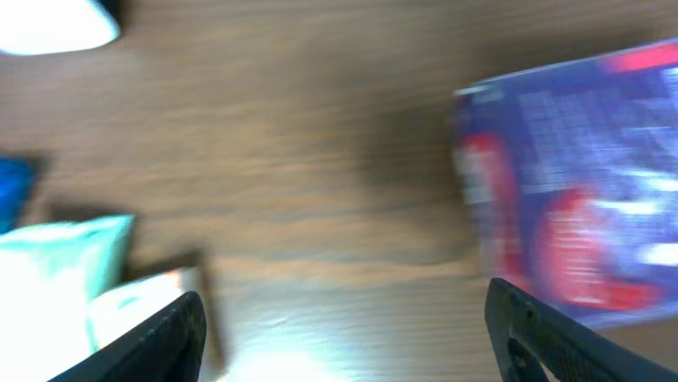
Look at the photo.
Relative to the gripper, how far over to the left or right is the purple-pink pack?

Right by 106 millimetres.

Tell me whether the hand should shift up or down, as the wrist camera sees it, to point at the purple-pink pack.

Up.

Give the along-axis distance from the fingertip plane to the purple-pink pack.

80 millimetres.

